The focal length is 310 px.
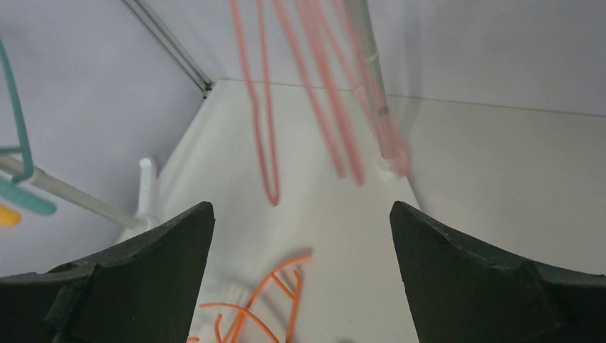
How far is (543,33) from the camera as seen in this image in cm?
39.8

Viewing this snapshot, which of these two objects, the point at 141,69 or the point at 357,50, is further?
the point at 141,69

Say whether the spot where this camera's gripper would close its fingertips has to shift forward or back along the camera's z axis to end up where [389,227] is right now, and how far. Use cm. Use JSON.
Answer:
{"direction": "forward", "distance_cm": 34.7}

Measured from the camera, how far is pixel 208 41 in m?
0.705

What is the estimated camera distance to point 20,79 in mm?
537

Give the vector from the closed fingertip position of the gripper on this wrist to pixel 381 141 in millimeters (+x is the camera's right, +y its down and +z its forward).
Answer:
(116, -63, 318)

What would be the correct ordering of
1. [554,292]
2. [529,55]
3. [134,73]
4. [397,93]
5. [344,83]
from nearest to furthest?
[554,292] < [529,55] < [397,93] < [344,83] < [134,73]

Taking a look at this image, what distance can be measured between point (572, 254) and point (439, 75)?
0.326m

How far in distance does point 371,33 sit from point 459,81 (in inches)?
11.45

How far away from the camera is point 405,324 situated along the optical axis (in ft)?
1.400

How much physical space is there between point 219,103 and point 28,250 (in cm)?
49.8

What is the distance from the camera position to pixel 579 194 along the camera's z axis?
43.0 centimetres

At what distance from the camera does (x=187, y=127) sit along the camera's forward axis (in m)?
0.859

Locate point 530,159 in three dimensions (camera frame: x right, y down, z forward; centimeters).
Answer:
(34.9, -1.9, 47.3)

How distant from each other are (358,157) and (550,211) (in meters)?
0.299

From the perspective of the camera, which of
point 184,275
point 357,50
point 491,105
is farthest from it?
point 491,105

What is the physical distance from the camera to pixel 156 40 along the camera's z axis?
0.731m

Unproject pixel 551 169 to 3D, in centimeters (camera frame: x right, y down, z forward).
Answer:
(36.8, -0.3, 45.6)

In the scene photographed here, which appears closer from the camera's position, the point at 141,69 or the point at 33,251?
the point at 33,251

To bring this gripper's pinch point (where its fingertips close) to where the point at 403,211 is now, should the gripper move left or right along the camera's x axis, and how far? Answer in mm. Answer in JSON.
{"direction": "right", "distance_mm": 43}

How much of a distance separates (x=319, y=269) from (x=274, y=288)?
0.083m

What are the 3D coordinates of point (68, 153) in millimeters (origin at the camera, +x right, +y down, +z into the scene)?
(-486, -38, 625)

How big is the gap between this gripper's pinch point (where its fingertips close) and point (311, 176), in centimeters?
44.0

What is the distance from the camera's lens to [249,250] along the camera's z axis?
1.835ft

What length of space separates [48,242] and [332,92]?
2.200 feet

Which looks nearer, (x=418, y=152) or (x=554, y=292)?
(x=554, y=292)

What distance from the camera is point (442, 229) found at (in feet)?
0.348
